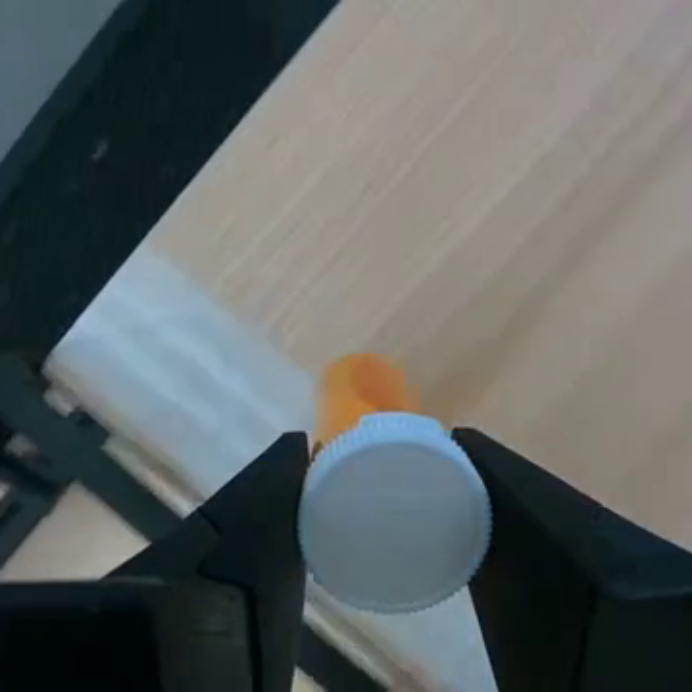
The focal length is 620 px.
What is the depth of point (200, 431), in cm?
18.1
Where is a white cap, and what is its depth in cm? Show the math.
Position in the image: (396, 516)
Endpoints: (395, 414), (395, 612)
Apparent size = 612 - 414 = 198 px
Physical size ~ 2.7 cm
Depth = focal length * physical size / apparent size = 620 * 2.7 / 198 = 8.5 cm
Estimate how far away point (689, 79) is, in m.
0.17
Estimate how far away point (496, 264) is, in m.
0.17
